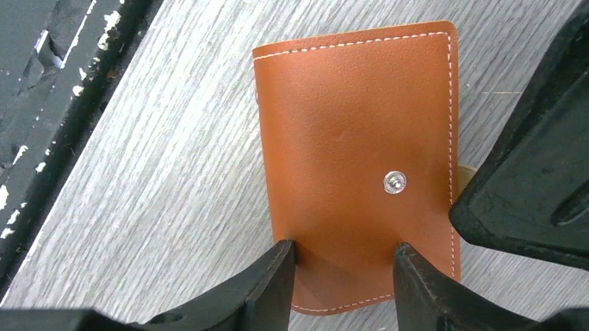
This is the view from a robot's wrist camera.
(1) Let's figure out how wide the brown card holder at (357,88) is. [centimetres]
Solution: 7.1 centimetres
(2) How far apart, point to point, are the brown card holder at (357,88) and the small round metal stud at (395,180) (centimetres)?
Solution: 3.5 centimetres
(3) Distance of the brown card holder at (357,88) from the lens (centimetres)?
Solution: 12.4 centimetres
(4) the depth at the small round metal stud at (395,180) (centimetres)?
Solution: 13.5 centimetres
